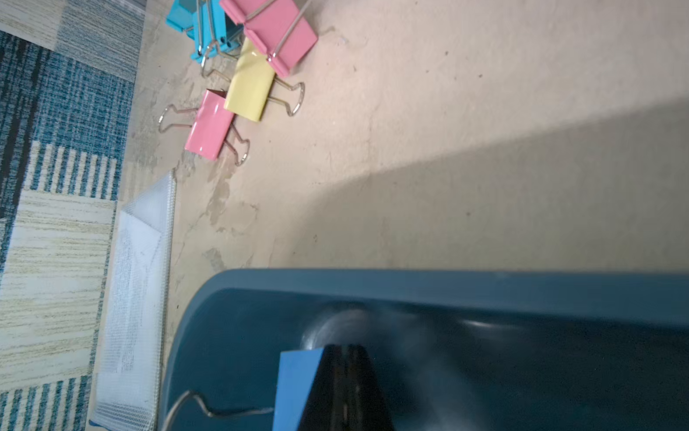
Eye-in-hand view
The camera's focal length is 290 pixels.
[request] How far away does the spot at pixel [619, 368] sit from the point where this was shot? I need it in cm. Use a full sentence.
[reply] The camera's distance to the spot at pixel [619, 368] comes out to 8.2 cm.
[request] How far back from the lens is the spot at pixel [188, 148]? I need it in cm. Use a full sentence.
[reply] Seen from the camera, the spot at pixel [188, 148] lies at a depth of 24.4 cm.
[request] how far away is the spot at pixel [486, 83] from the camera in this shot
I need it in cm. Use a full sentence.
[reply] The spot at pixel [486, 83] lies at roughly 11.5 cm from the camera.
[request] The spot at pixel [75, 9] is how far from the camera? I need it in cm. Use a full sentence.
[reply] The range from the camera to the spot at pixel [75, 9] is 47.8 cm.
